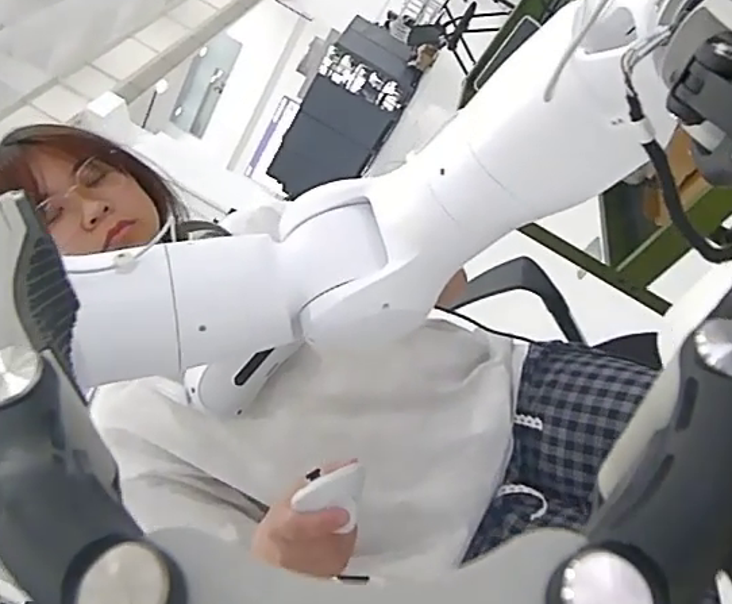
closer to viewer point (110,0) vs point (486,447)	Point (486,447)
closer to viewer point (149,15) vs point (43,465)	Point (43,465)
closer to viewer point (693,477) vs point (127,268)	Point (693,477)
point (430,220) distance to camera	42.2 centimeters
line length point (110,0) to point (43,465)	619.1 centimeters
